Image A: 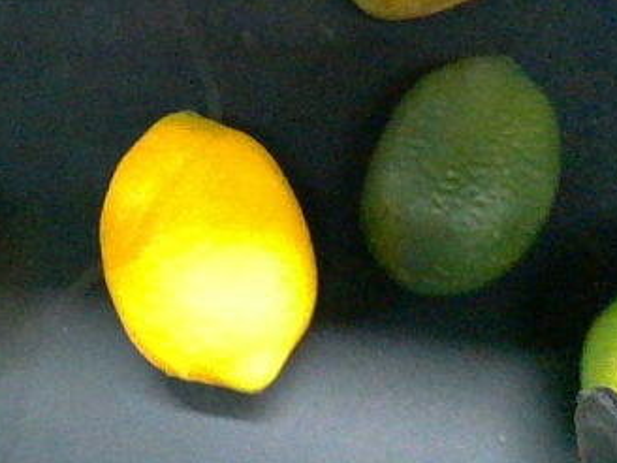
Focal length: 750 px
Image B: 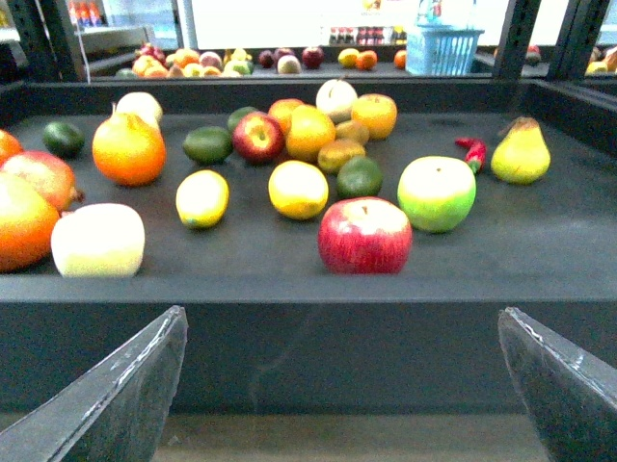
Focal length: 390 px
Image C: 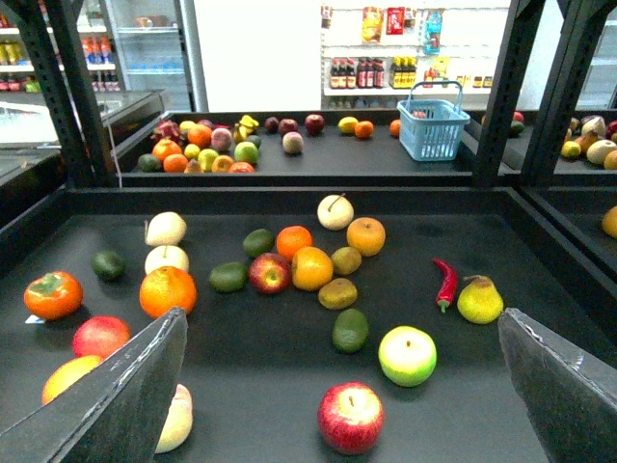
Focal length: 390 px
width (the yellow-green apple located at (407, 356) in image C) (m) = 0.084
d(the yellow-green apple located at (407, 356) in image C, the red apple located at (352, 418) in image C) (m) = 0.134
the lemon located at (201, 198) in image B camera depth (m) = 0.439
